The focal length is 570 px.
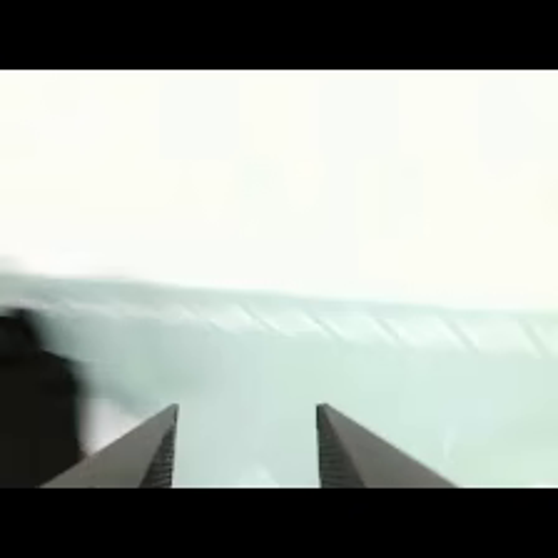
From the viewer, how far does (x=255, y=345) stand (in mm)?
337

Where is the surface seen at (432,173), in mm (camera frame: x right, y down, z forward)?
(99, -72, 299)

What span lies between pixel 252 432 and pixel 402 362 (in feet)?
0.323

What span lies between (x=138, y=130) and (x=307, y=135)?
102 mm

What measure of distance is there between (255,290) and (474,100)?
15.1 centimetres

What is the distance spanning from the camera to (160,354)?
1.165 ft

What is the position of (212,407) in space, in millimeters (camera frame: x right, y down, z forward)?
(-18, 60, 350)

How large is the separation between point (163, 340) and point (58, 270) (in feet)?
0.273

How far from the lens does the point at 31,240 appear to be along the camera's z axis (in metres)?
0.369

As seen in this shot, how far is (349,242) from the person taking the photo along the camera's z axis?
31.5 centimetres

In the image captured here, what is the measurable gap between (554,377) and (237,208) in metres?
0.190

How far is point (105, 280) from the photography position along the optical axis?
360 millimetres

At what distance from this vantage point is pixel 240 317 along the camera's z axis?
0.338 m

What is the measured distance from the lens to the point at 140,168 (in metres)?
0.344

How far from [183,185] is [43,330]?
134 millimetres

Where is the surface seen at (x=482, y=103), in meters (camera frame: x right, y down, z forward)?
(0.121, -0.104, 0.289)

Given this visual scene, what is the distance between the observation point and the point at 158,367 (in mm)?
357

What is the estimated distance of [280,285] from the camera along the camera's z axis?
329mm
